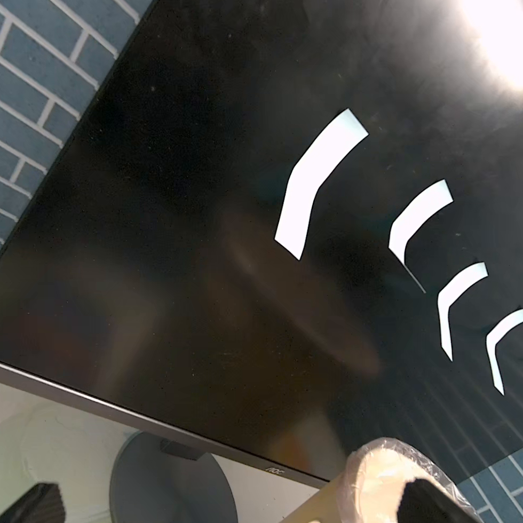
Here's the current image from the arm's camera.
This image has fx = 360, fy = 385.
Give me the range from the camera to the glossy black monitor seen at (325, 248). 22.4 centimeters
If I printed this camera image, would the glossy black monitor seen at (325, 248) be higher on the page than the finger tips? yes
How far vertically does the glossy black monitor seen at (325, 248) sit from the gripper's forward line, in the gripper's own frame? up by 0.4 centimeters
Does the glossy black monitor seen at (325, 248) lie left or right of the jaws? right
